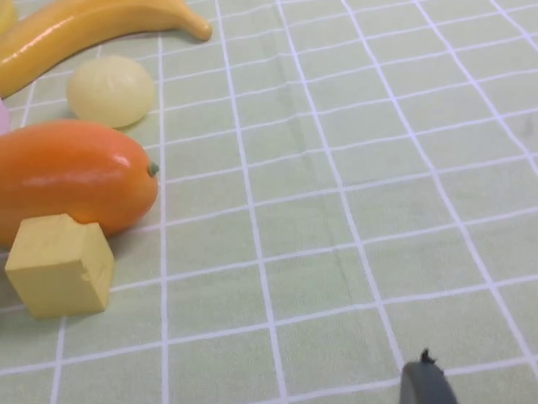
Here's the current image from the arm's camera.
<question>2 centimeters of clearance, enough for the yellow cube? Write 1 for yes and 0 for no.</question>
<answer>0</answer>
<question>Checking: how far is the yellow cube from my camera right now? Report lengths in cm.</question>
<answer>30.1</answer>
